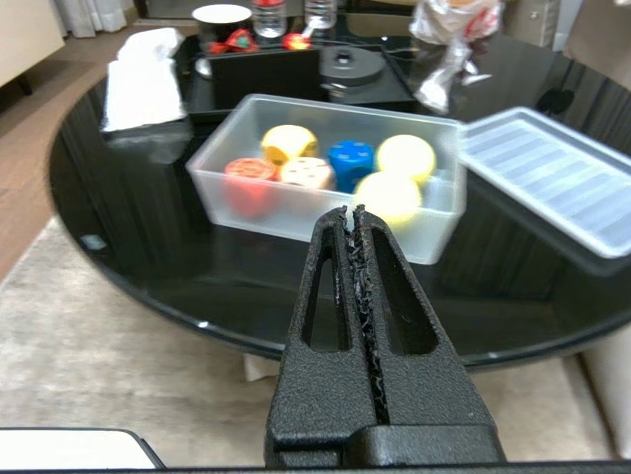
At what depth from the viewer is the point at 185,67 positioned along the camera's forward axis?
2.449 ft

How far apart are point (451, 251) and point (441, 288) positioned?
54mm

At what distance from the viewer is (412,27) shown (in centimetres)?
91.4

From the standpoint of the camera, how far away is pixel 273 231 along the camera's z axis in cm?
45.2

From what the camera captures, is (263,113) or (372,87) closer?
(263,113)

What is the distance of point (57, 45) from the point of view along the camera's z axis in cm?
167.9

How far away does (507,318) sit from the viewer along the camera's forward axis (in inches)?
15.22

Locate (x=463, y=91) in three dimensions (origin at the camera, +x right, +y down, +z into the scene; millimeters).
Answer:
(239, -238, 710)

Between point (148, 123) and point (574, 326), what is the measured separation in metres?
0.570

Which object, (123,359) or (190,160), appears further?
(123,359)

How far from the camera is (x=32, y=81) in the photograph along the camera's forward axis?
5.592ft

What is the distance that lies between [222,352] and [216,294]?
1.518 feet

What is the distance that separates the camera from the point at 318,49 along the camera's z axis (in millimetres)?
598

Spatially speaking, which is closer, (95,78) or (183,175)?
(183,175)

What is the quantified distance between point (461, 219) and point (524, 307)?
125 mm

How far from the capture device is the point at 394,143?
1.565 ft

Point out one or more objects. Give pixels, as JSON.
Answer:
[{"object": "box", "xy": [307, 216]}]

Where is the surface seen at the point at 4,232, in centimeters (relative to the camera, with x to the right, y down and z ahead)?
(-78.0, -1.2, 106.4)
